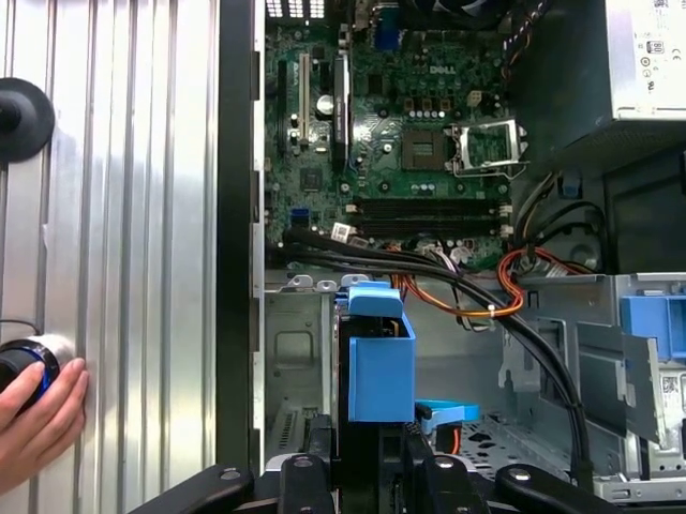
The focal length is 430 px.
Is the point at <340, 243> nearer than 17in to the camera or not? Return a boolean.
true
What distance separates the point at <256, 207> from the camera?
10.0in, roughly.
Which sits in front relative to the camera, the point at <86, 65> or the point at <664, 367>?
Should be the point at <664, 367>.
Could you estimate how far the point at <209, 348> is from the camera?
Somewhere near 16.0in.
What is the Euclidean distance between the point at <209, 348> and the point at <632, 444>?
They're about 13.5in apart.
Depth estimate for the point at <632, 444>, please.
Looks like 10.4in.
